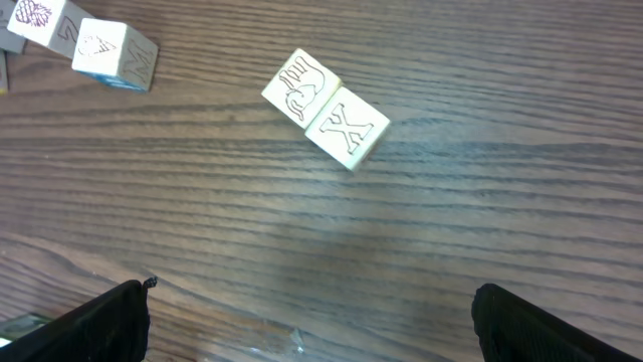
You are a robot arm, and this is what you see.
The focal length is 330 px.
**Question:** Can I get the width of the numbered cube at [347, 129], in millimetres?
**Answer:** 30 millimeters

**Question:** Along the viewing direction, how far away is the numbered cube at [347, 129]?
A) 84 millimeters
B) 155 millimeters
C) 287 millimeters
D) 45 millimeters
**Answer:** B)

